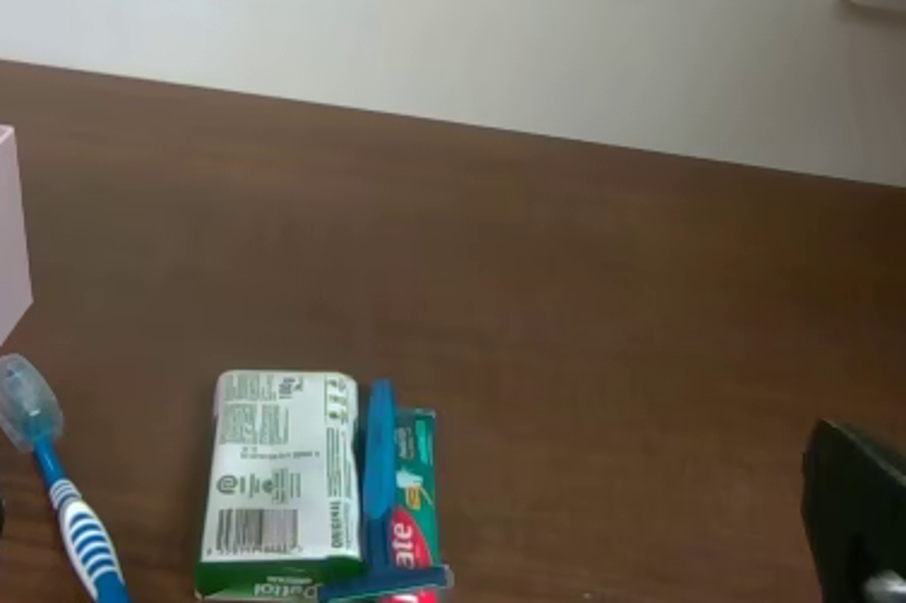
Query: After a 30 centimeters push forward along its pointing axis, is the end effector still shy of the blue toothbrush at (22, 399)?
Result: no
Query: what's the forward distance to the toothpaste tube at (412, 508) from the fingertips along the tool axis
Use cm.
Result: about 12.9 centimeters
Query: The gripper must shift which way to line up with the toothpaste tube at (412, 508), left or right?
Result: right
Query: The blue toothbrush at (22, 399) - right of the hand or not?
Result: no
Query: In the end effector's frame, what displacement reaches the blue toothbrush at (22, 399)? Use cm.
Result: left: 13.1 centimeters, down: 12.0 centimeters, forward: 15.9 centimeters
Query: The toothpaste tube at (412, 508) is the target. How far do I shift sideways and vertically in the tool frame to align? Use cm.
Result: right: 1.4 centimeters, down: 14.1 centimeters
